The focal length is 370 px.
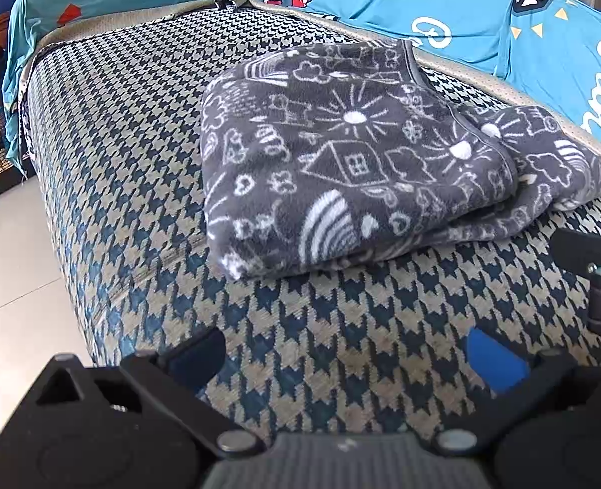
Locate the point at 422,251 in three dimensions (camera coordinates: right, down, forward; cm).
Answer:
(8.3, 0.5, 24.7)

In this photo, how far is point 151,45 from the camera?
0.54 metres

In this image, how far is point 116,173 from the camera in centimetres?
30.0

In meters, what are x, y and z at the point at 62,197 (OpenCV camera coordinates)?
(-0.230, -0.044, 0.302)

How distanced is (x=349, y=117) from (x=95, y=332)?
0.751ft

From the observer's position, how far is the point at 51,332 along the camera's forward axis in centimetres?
59.1

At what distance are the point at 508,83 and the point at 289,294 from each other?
428 millimetres

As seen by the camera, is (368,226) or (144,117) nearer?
(368,226)

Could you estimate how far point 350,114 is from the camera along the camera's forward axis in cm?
25.5

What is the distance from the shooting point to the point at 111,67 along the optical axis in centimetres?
47.5

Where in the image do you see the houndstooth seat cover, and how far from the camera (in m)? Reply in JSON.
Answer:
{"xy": [128, 138], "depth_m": 0.338}

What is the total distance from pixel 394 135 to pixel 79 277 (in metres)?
0.25

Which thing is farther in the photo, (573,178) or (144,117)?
(144,117)

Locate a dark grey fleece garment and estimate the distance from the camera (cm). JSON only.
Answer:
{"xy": [353, 168], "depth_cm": 21.7}

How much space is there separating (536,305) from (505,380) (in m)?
0.15

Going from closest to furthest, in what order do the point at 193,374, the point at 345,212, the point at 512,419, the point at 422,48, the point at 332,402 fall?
the point at 512,419 < the point at 193,374 < the point at 332,402 < the point at 345,212 < the point at 422,48

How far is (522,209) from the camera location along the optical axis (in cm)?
23.4

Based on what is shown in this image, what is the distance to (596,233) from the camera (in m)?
0.25

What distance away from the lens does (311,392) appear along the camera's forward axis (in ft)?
0.57
